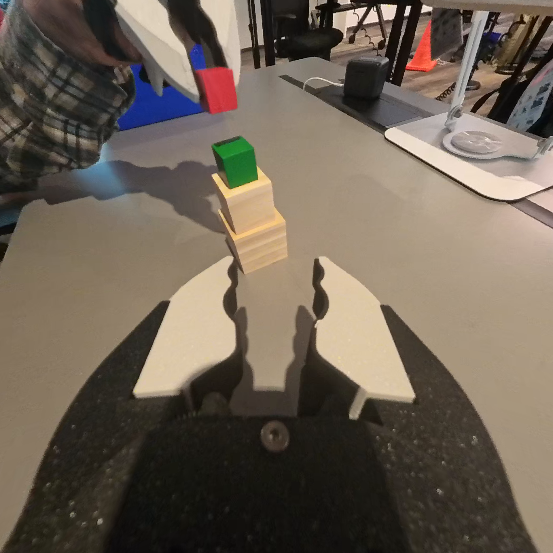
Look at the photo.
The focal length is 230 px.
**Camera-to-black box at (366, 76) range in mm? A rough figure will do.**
466

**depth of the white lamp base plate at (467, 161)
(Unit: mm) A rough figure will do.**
325

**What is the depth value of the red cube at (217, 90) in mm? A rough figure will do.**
144

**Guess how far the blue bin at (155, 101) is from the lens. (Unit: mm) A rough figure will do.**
484

